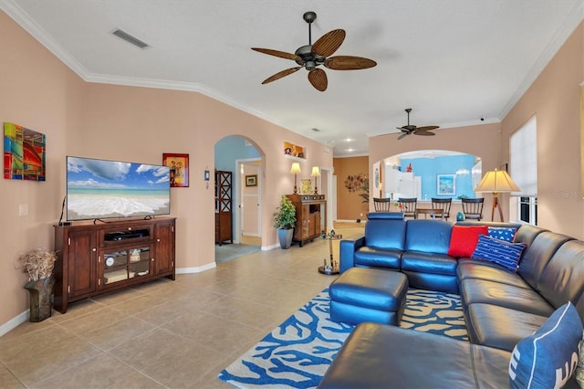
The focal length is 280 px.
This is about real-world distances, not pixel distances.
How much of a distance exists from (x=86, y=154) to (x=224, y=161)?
144 inches

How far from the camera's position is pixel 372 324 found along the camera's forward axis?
5.61 ft

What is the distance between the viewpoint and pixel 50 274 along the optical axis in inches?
112

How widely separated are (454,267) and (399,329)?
2.16m

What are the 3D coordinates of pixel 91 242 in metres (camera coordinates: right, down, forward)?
(-2.31, 0.55, 3.20)

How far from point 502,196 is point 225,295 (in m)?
5.89

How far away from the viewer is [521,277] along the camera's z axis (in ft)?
9.15

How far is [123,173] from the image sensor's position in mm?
3561

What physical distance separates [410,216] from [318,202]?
228cm

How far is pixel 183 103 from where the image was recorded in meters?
4.39

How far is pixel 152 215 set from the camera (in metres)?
3.95

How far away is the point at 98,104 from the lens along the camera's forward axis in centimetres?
399

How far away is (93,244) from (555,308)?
14.4ft

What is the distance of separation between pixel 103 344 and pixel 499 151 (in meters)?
7.67

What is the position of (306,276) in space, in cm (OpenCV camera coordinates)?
(22, 125, 423)

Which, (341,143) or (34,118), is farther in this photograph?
(341,143)

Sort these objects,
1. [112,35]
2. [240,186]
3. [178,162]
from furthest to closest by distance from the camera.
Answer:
[240,186], [178,162], [112,35]

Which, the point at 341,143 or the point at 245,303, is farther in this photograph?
the point at 341,143

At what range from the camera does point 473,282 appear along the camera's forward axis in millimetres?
2518

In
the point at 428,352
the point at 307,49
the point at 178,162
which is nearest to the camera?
the point at 428,352

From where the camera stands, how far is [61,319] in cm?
282

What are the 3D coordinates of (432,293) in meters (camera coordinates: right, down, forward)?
(1.74, 1.22, 3.42)

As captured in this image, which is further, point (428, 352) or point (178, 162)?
point (178, 162)
